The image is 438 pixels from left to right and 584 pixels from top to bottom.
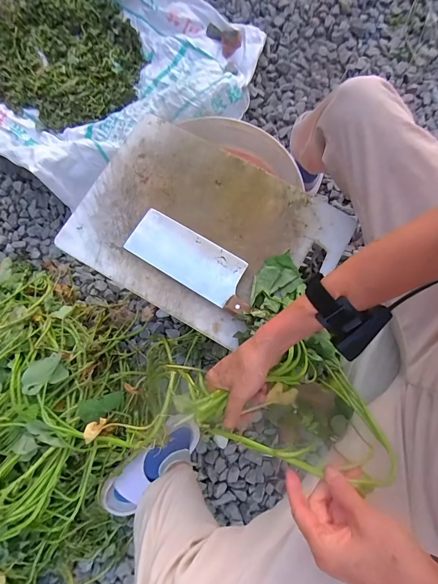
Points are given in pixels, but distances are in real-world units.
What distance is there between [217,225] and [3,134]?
0.79m

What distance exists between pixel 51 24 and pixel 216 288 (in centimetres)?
106.8

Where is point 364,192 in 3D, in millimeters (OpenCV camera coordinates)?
(193, -133, 423)

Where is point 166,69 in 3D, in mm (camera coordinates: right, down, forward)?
(-151, -639, 915)

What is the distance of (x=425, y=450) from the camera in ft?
1.12

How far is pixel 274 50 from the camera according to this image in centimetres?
95.6

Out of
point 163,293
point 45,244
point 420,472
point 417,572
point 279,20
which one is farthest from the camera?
point 279,20

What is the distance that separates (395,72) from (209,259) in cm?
91.4

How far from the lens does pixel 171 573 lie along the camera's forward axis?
365 mm

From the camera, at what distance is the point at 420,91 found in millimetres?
917

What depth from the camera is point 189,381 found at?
46.4 cm

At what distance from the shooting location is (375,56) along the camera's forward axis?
37.09 inches

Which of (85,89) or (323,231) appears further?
(85,89)

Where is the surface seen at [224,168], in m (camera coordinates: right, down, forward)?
(0.008, -0.198, 0.511)

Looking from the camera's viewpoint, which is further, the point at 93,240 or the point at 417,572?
the point at 93,240

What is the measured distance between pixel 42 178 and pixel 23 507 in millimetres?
660

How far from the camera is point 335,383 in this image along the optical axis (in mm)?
425

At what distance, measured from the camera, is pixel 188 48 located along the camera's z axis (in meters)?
0.92

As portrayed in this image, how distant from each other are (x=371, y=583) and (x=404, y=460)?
16.7 centimetres

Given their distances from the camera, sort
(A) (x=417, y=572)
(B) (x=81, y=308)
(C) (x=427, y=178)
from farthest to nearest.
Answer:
(B) (x=81, y=308)
(C) (x=427, y=178)
(A) (x=417, y=572)

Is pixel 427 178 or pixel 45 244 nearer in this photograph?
pixel 427 178

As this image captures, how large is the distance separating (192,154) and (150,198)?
100 mm

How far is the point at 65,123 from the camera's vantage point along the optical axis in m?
0.89
